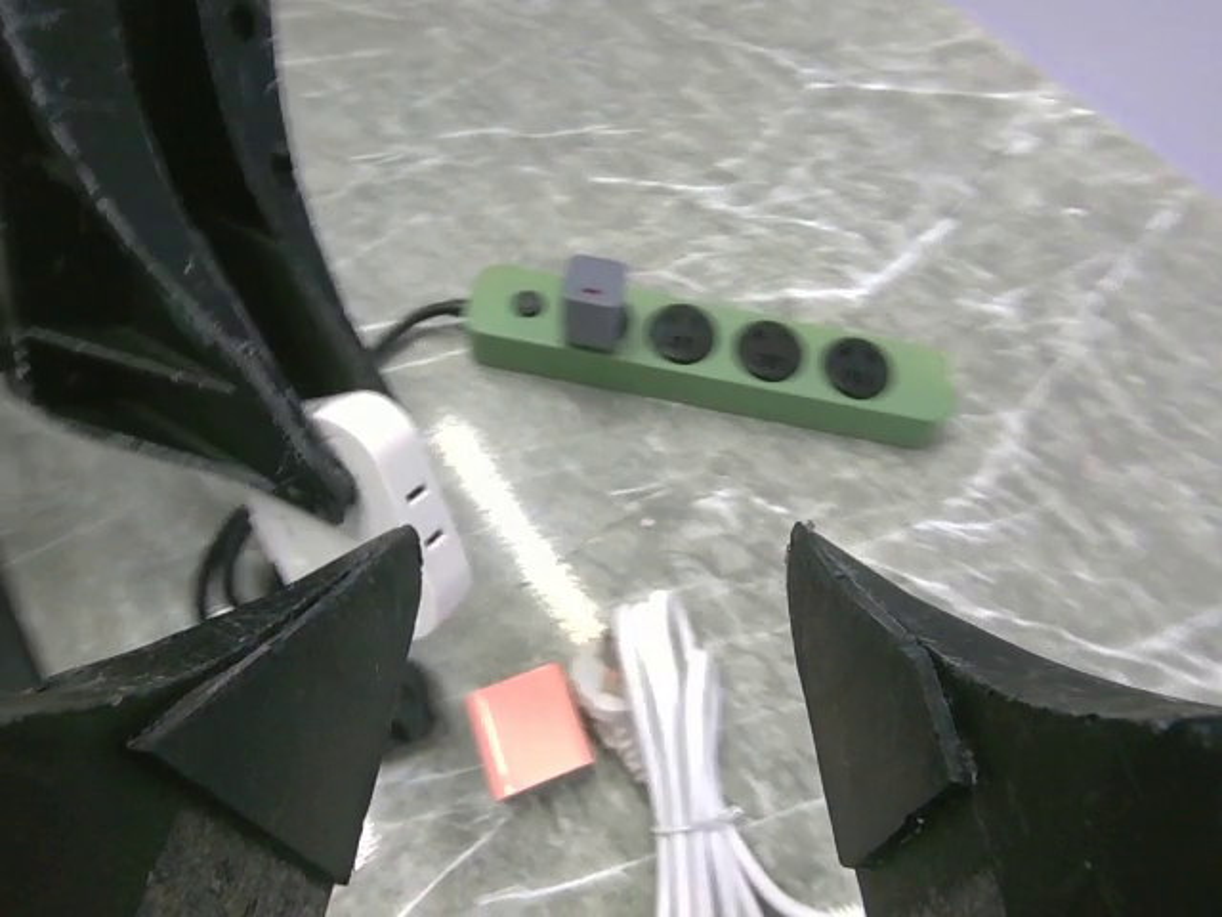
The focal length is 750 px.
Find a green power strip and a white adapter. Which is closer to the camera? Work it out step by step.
Green power strip: pixel (718, 358), depth ≈ 37.8 cm
White adapter: pixel (371, 434), depth ≈ 17.6 cm
Comparison: 17.6 < 37.8
Closer: white adapter
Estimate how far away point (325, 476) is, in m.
0.17
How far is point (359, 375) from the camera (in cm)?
18.8
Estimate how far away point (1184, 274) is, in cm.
46.1
